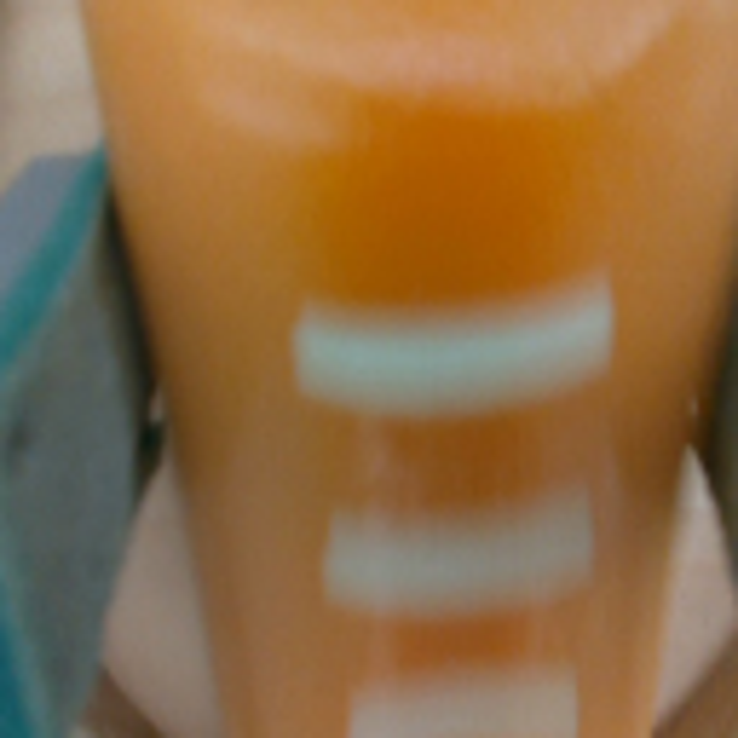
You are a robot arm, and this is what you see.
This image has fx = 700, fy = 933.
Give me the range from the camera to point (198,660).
Approx. 4.8 inches.
